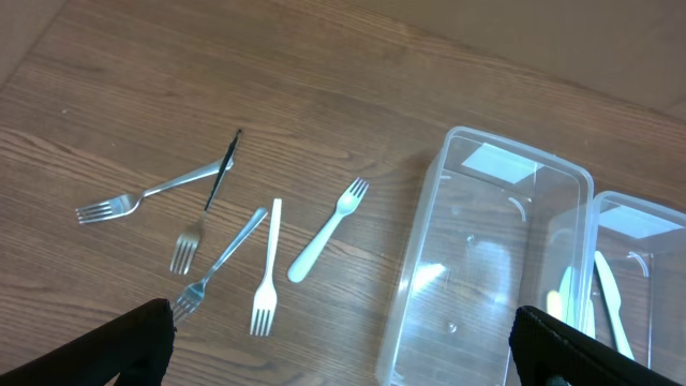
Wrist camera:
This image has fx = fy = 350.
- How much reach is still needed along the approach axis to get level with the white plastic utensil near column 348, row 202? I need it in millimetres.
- 344 mm
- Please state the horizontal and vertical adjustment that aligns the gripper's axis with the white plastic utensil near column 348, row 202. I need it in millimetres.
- right by 6 mm, down by 143 mm
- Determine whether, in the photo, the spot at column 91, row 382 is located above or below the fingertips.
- below
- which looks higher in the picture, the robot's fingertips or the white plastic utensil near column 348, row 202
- the white plastic utensil near column 348, row 202
